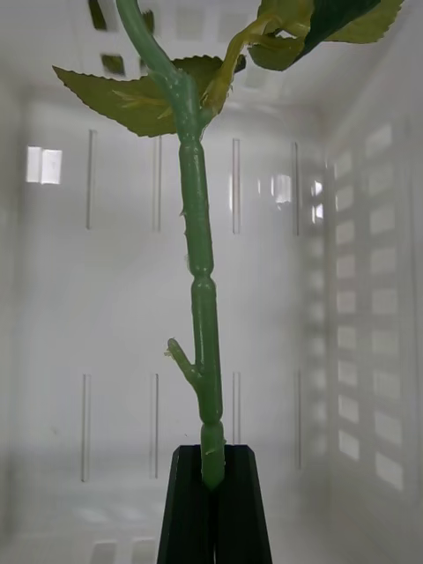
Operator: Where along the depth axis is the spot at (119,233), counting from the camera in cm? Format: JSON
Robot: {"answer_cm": 25.5}
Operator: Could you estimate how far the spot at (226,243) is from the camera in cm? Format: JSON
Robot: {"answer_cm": 26.3}
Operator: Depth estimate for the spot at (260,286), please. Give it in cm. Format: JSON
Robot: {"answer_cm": 26.3}
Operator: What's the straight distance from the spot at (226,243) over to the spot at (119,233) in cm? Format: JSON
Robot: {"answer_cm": 8.0}
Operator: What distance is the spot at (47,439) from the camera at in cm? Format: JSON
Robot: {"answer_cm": 24.0}
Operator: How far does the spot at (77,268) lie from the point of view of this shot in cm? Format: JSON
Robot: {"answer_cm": 25.0}
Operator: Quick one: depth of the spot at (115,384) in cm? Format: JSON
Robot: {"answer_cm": 24.8}
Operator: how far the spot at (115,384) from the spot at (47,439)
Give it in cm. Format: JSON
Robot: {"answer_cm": 6.0}
